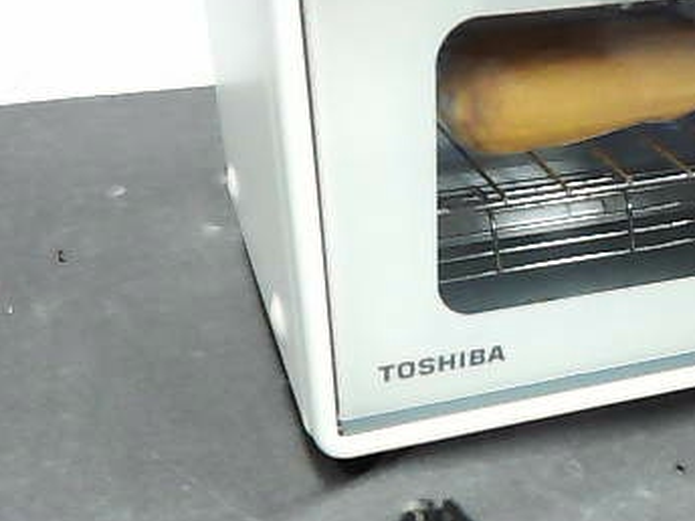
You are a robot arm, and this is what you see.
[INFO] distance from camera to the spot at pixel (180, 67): 71.6 centimetres
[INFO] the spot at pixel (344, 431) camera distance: 29.2 centimetres
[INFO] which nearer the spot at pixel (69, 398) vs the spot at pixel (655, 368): The spot at pixel (655, 368)
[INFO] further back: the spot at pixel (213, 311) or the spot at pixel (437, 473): The spot at pixel (213, 311)
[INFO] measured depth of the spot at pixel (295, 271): 26.9 centimetres
